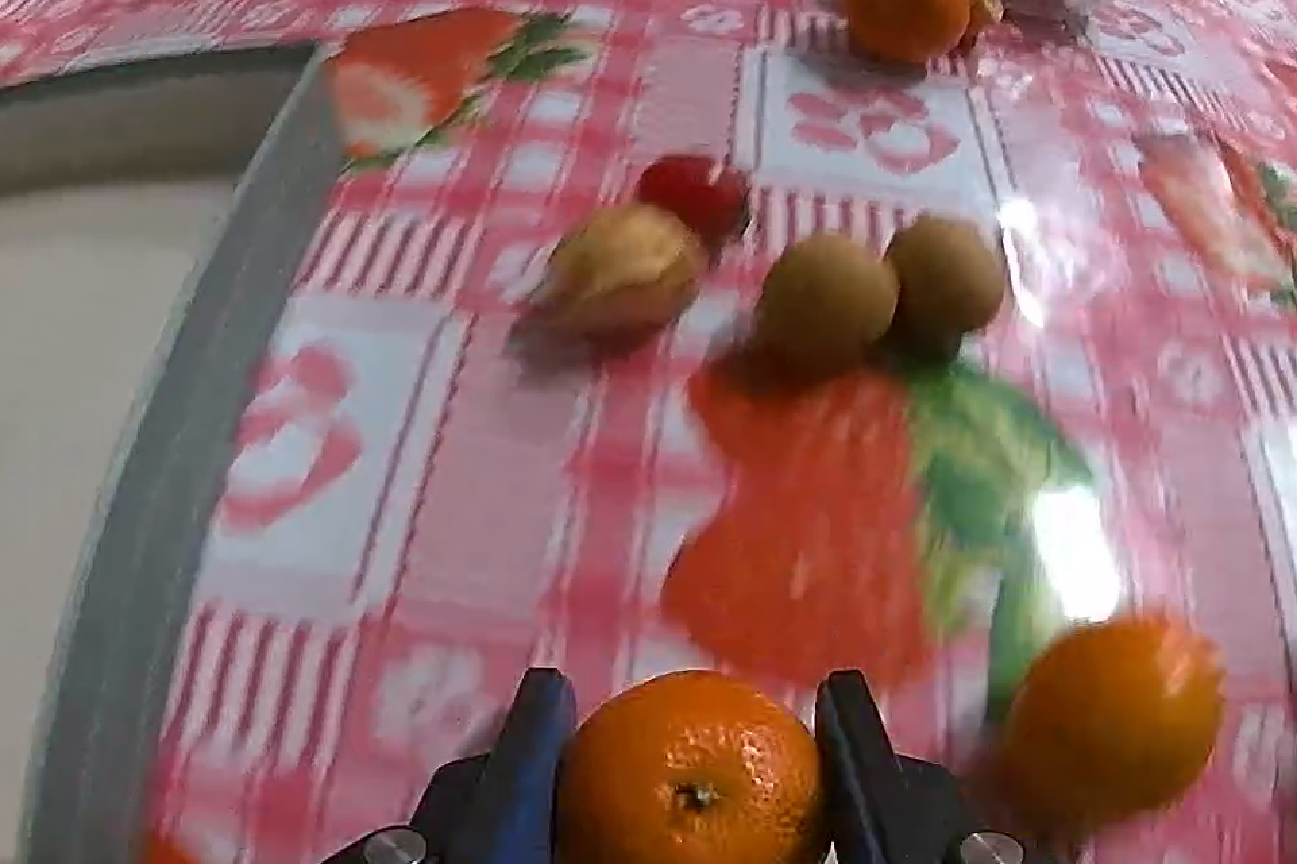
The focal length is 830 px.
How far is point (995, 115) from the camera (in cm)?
22.4
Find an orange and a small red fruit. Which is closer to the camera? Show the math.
Orange: pixel (690, 785), depth: about 9.2 cm
Small red fruit: pixel (698, 188), depth: about 16.6 cm
Compare the depths: 9.2 < 16.6
Closer to the camera: orange
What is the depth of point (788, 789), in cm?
9.6
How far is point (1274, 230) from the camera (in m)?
0.217
